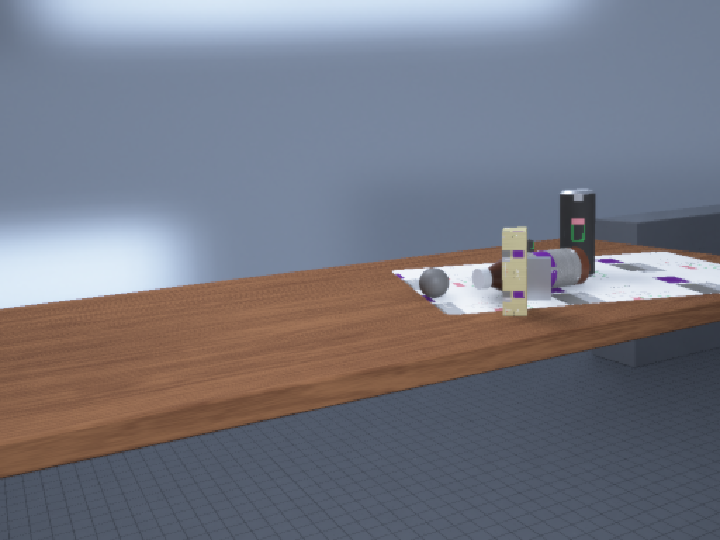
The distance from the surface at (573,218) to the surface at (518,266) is 26.9 cm.
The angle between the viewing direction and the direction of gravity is 80°.
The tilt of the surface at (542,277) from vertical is 0°.
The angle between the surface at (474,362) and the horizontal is 90°.
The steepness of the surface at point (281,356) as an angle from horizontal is 0°.
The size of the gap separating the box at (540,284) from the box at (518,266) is 5.1 cm.
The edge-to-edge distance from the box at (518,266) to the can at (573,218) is 22.2 cm.
